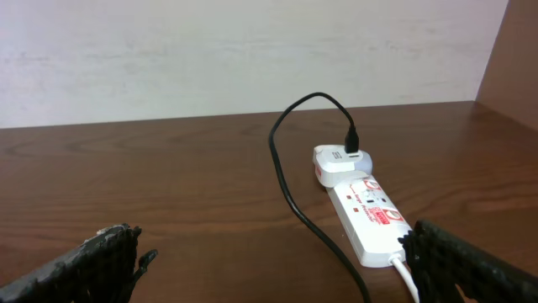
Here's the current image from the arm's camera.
the white adapter located at 374,223 along-axis offset from fingertips (cm) ... 16.1
the white adapter located at 374,223 L-R distance from jaws (cm; use signs: + is right) ... 11.4
